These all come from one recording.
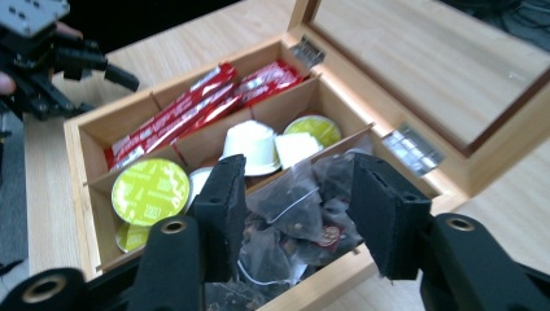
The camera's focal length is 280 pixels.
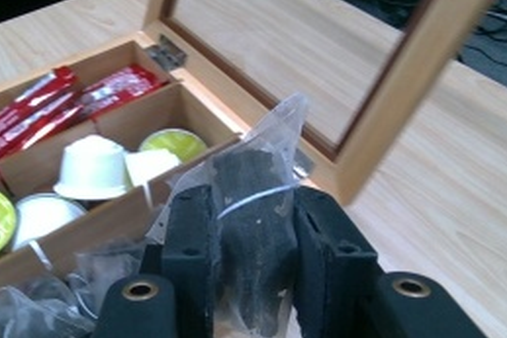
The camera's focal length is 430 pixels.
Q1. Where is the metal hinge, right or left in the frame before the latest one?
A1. Right

